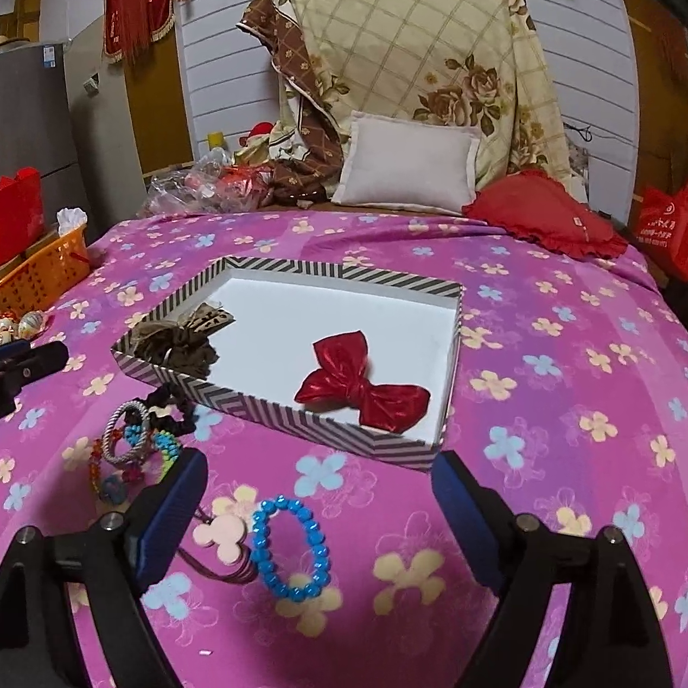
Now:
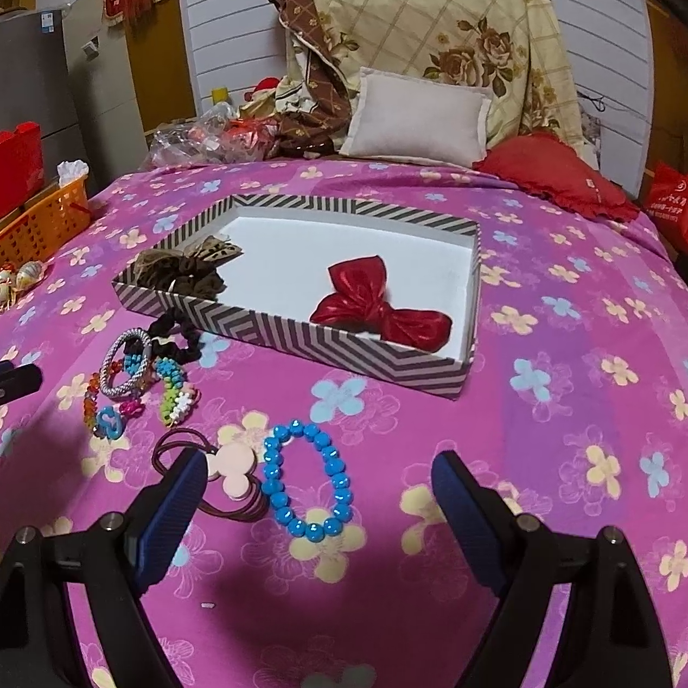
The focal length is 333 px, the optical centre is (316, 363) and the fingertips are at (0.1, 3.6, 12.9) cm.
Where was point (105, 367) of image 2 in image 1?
[107, 435]
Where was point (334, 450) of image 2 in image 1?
[315, 523]
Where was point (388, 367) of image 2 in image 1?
[366, 446]
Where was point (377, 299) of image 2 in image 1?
[358, 376]
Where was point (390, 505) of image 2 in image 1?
[364, 572]
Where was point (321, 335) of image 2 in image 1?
[303, 418]
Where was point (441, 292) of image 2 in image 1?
[422, 361]
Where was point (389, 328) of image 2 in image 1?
[368, 407]
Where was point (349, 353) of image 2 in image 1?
[329, 434]
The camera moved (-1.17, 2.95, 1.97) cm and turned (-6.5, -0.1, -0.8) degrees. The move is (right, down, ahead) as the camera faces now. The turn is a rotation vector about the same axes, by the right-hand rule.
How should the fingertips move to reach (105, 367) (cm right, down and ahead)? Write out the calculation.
Same point in image 1: (107, 435)
Lens distortion: too large to triangulate
Depth by eye ≈ 23.3 cm
Right of the camera ≈ -17.2 cm
Down from the camera ≈ 0.3 cm
From the fingertips = (right, down, depth) - fingertips = (-17.2, 0.3, 23.3) - (0.1, 3.6, 12.9) = (-17.3, -3.3, 10.4) cm
Would the fingertips close on that exact spot? no
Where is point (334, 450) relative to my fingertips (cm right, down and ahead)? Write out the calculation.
Same point in image 1: (315, 523)
Lens distortion: too large to triangulate
Depth by eye ≈ 18.2 cm
Right of the camera = (x - centre x) × depth / focal length = (334 - 316) × 18.2 / 333 = 1.0 cm
Down from the camera = (y - centre y) × depth / focal length = (450 - 363) × 18.2 / 333 = 4.8 cm
From the fingertips = (right, down, depth) - fingertips = (1.0, 4.8, 18.2) - (0.1, 3.6, 12.9) = (0.9, 1.2, 5.3) cm
Would the fingertips close on that exact spot? no
